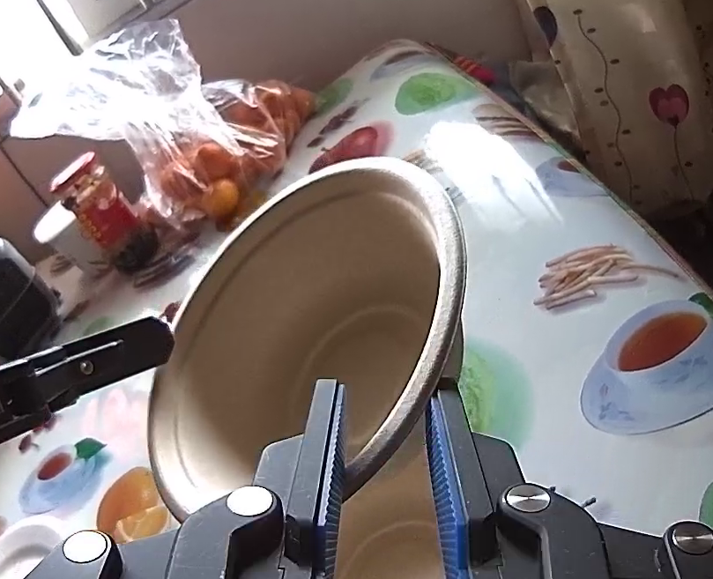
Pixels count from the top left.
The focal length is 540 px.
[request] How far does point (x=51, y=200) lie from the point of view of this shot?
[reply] 81.4 cm.
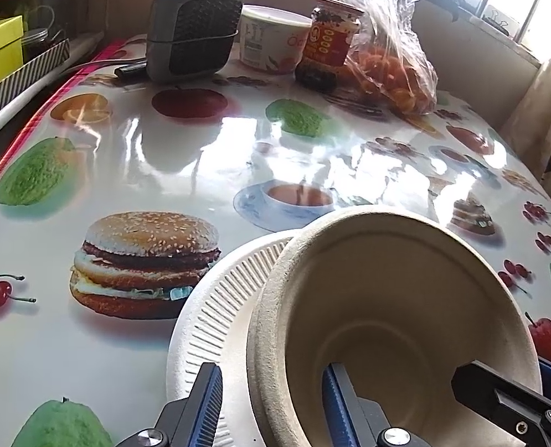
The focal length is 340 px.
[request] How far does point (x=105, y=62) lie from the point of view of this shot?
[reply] 40.3 cm.
